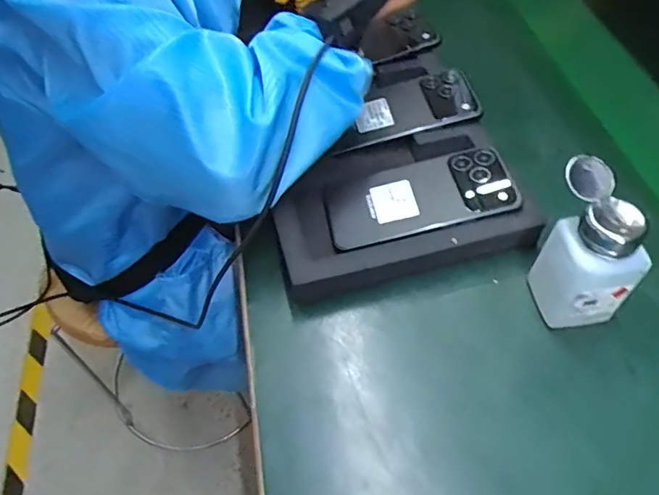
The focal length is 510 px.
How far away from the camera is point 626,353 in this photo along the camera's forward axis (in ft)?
1.260

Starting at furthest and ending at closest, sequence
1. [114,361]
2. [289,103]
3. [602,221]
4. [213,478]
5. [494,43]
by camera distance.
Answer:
[114,361]
[213,478]
[494,43]
[289,103]
[602,221]

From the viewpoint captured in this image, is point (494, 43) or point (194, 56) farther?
point (494, 43)

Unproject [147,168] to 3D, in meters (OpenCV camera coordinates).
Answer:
(-0.172, -0.074, 0.484)

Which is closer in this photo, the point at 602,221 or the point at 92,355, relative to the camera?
the point at 602,221

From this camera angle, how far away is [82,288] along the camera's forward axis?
2.088ft

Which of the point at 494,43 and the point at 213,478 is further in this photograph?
the point at 213,478

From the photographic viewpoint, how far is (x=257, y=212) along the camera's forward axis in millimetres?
409

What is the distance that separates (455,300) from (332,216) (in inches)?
4.88

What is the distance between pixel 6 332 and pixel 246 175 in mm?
998

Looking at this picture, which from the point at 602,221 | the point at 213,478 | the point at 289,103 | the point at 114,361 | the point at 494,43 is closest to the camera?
the point at 602,221

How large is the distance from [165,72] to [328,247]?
7.00 inches

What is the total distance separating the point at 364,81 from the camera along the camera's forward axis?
16.15 inches

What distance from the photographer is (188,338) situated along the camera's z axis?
604mm

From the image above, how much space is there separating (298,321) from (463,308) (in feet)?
0.438

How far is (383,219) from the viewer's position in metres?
0.435

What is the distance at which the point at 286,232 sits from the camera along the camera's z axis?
0.417 metres

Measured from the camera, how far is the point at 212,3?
0.437m

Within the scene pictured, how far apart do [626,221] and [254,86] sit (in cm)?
26.5

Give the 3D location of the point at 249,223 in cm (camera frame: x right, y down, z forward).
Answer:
(-6.5, -2.0, 41.8)

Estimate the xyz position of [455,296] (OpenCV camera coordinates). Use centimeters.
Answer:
(10.3, 4.0, 41.9)

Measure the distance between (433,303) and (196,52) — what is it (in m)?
0.262

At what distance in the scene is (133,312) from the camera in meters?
0.627
